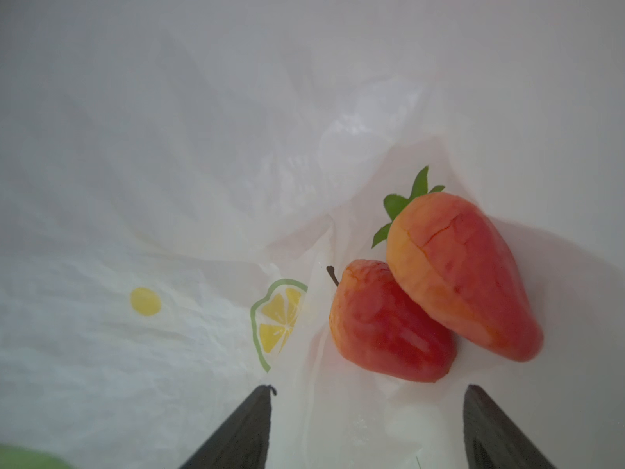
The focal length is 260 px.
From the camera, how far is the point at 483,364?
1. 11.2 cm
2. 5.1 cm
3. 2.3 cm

1

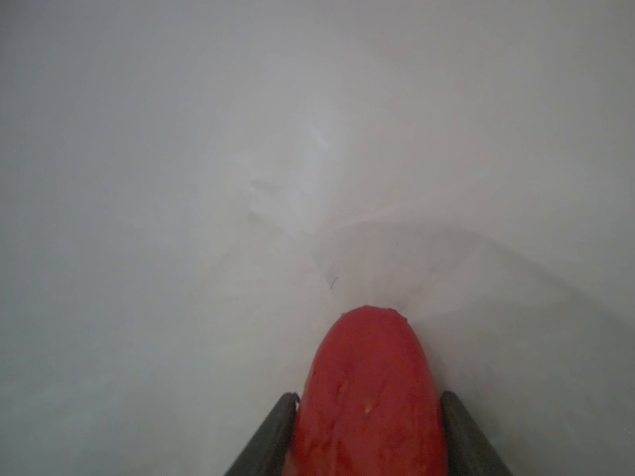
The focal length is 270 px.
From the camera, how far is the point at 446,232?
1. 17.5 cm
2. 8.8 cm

2

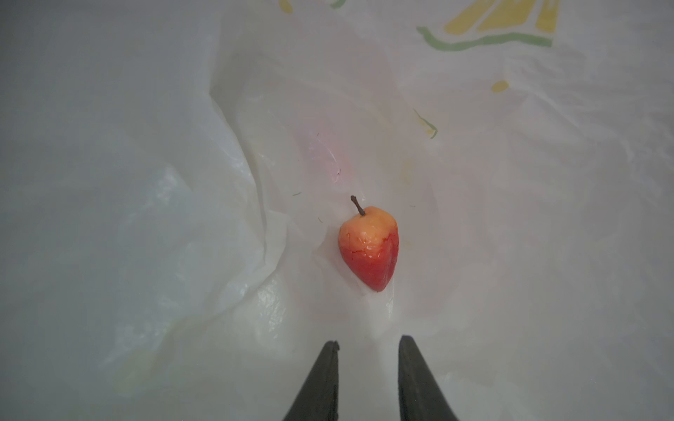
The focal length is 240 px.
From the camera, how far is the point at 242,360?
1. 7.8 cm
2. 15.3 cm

2

